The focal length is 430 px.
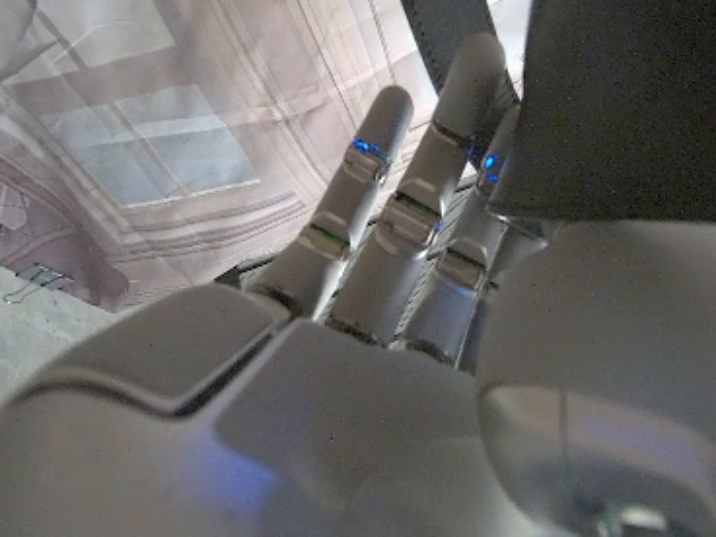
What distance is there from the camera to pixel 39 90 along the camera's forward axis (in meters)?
0.44

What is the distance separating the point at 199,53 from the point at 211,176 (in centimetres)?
12.9

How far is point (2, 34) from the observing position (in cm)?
40.2

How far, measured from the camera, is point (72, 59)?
410 millimetres

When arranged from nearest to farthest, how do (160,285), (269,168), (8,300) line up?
(269,168) → (160,285) → (8,300)

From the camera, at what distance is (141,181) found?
50.6 cm

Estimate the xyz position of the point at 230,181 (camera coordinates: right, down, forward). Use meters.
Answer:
(-0.131, -0.086, 0.492)

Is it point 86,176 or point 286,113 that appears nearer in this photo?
point 286,113

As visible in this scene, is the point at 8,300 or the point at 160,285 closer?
the point at 160,285

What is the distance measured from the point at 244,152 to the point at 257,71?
9.0 centimetres

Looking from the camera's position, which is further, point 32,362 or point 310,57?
point 32,362

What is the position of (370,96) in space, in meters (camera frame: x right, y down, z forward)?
(0.015, -0.156, 0.423)

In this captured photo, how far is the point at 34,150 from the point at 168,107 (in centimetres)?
16.5

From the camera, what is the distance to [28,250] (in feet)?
2.04

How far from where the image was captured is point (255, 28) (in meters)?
0.36

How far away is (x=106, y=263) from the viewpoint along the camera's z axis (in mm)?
633

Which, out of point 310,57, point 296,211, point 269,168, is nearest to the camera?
point 310,57

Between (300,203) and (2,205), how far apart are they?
323 millimetres

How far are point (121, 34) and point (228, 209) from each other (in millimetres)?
184

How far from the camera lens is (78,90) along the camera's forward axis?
1.418ft

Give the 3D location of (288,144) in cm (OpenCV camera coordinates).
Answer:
(-6.6, -11.5, 45.1)

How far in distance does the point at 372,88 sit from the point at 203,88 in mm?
149

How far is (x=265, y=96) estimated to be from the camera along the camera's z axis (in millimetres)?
409
